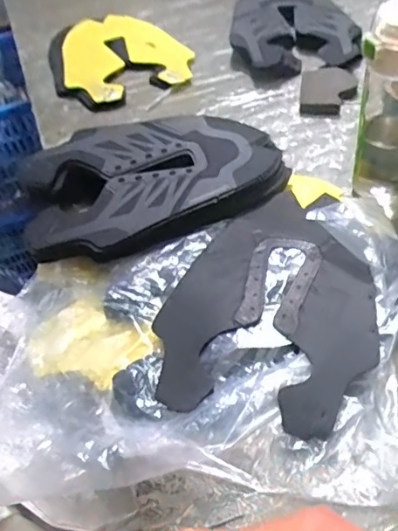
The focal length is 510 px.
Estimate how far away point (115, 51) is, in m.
0.874
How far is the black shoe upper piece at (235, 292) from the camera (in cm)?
52.2
